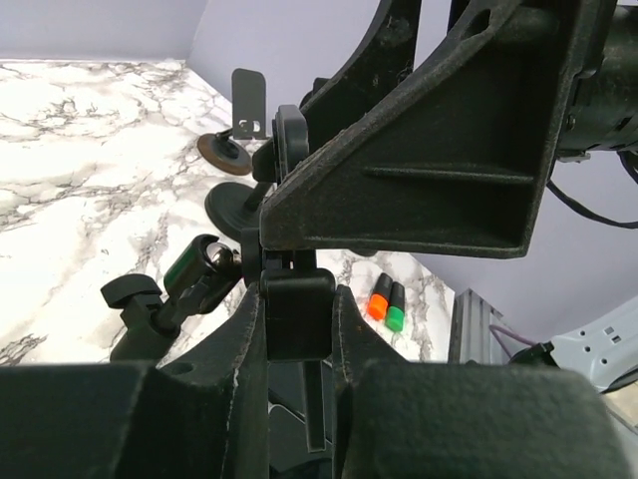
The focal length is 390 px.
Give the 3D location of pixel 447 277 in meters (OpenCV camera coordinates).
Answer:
(0.252, 0.068, 0.787)

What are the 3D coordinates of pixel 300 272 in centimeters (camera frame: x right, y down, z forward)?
(-0.7, 0.9, 12.6)

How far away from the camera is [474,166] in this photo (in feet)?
0.38

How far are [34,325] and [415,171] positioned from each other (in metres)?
0.32

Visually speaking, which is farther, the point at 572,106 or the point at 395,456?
the point at 572,106

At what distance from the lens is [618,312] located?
0.42m

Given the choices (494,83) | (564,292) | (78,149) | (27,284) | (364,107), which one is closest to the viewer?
(494,83)

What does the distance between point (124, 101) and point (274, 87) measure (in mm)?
295

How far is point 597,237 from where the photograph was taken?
2.193 ft

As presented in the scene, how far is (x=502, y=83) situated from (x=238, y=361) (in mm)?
100

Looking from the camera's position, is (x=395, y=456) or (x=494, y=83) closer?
(x=395, y=456)

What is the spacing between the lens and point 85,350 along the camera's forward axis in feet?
1.00

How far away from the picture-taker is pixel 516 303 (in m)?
0.77

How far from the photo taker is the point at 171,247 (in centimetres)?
42.9

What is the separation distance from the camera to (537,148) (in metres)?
0.11

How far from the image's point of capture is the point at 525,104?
0.11 metres

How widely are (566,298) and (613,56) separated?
0.72 meters

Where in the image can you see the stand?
[297, 314]
